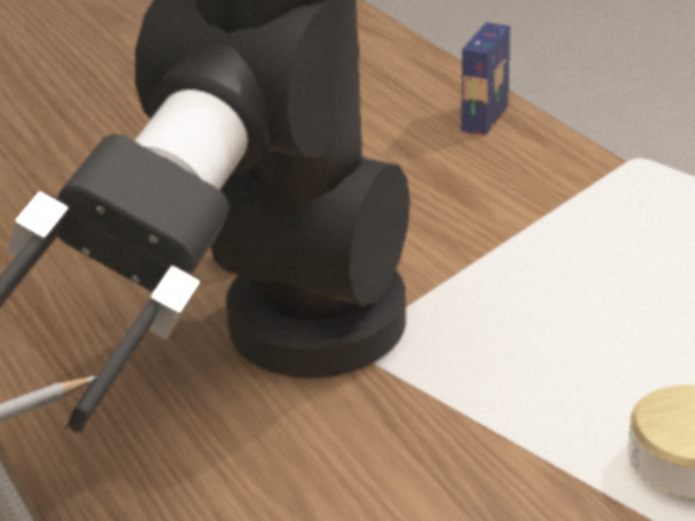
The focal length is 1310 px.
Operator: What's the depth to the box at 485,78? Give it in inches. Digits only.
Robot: 50.0
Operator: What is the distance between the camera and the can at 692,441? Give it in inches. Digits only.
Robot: 34.1
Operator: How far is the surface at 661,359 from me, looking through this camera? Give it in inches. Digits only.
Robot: 39.3
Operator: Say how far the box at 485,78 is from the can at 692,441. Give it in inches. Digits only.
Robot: 20.1
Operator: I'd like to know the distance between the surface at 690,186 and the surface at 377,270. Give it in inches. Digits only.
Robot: 15.0
